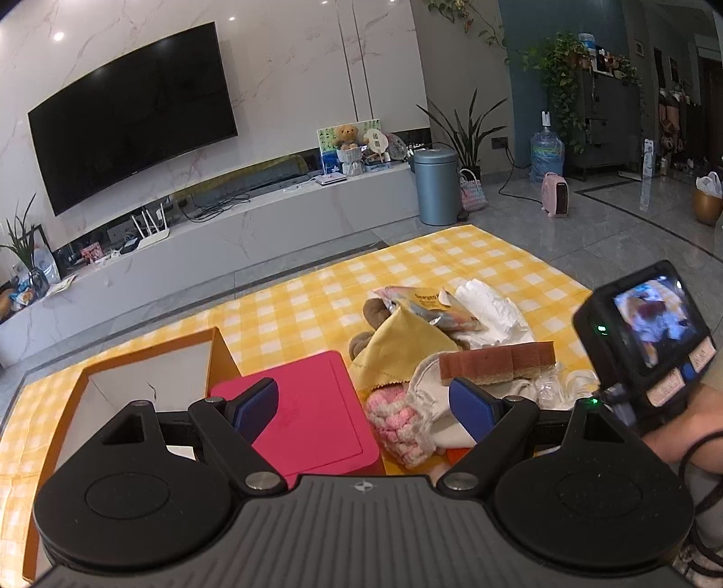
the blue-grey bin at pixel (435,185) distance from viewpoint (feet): 5
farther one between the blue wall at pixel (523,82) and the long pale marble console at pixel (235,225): blue wall
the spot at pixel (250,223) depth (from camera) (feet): 5
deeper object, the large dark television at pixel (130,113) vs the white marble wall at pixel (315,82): white marble wall
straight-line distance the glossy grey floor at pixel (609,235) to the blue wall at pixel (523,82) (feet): 4
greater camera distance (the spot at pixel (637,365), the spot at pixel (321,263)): spot at pixel (321,263)
